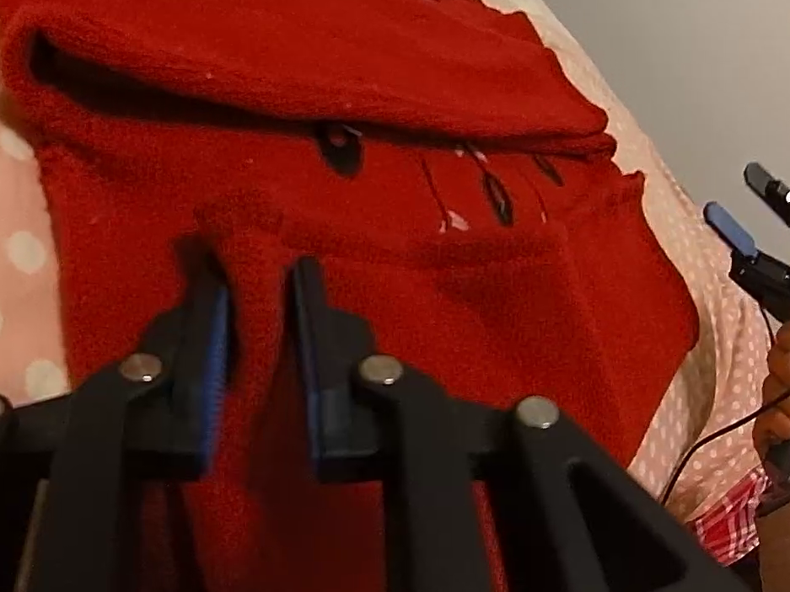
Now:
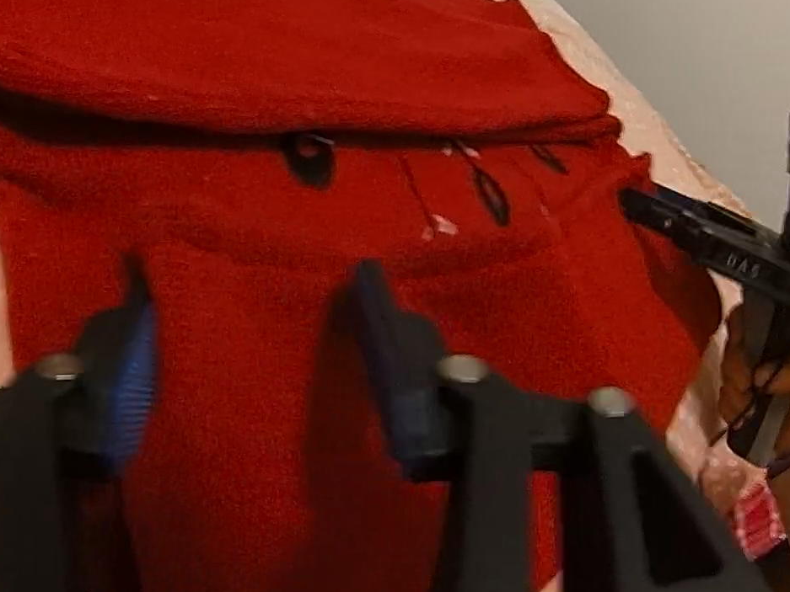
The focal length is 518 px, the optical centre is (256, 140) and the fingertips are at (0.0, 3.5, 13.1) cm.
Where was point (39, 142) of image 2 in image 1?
[96, 111]
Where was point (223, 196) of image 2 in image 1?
[265, 178]
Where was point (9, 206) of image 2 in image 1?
[64, 173]
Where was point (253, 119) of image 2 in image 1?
[296, 105]
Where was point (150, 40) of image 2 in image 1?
[203, 21]
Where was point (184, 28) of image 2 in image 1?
[232, 12]
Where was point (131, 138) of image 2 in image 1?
[181, 115]
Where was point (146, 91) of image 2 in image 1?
[203, 69]
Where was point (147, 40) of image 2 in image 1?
[200, 20]
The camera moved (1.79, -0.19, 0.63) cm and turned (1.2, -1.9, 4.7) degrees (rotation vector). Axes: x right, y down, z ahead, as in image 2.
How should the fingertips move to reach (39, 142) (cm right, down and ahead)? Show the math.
In image 1: (96, 111)
Lens distortion: too large to triangulate
Depth ≈ 12.1 cm
Right of the camera ≈ -5.4 cm
Down from the camera ≈ 0.1 cm
From the fingertips = (right, down, depth) - fingertips = (-5.4, 0.1, 12.1) - (0.0, 3.5, 13.1) = (-5.4, -3.4, -1.0) cm
Between the fingers? no
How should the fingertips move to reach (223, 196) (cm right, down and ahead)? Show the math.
In image 1: (265, 178)
Lens distortion: small
Without the rotation = (265, 178) rotated by (-1.2, 1.9, -4.7) degrees = (286, 187)
Disparity in x = 286 - 223 = 63 px
Pixels from centre = 286 - 256 = 30 px
Depth = (focal length · move right - pixels from centre · move ahead) / disparity = (518 · 1.79 - 30 · 0.63) / 63 = (927.22 - 18.9) / 63 = 908.32 / 63 = 14.4 cm
Right of the camera = (x - centre x) · depth / focal length = (223 - 256) · 14.4 / 518 = -0.9 cm
Down from the camera = (y - centre y) · depth / focal length = (196 - 140) · 14.4 / 518 = 1.6 cm
From the fingertips = (right, down, depth) - fingertips = (-0.9, 1.6, 14.4) - (0.0, 3.5, 13.1) = (-0.9, -1.9, 1.3) cm
Between the fingers? no
